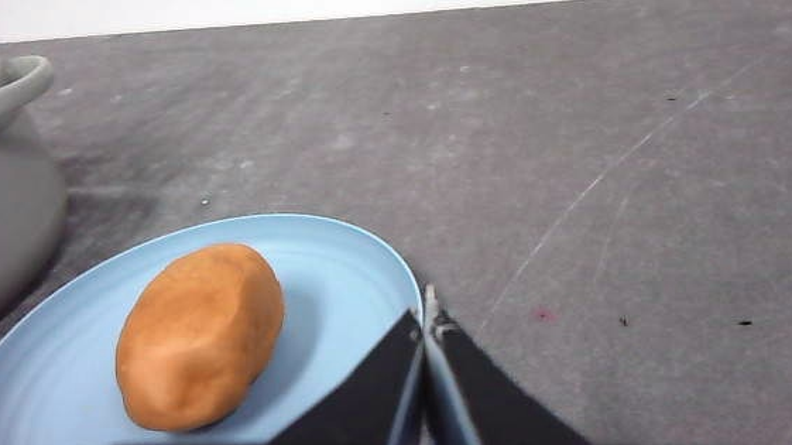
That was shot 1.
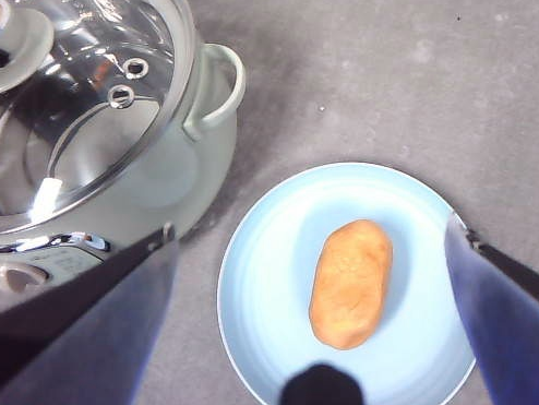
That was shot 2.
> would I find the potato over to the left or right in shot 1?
left
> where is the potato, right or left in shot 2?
right
